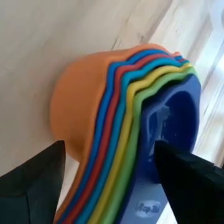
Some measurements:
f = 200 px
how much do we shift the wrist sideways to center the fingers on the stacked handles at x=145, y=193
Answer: Right by 1.5 cm.
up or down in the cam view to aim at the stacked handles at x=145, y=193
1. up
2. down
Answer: 2
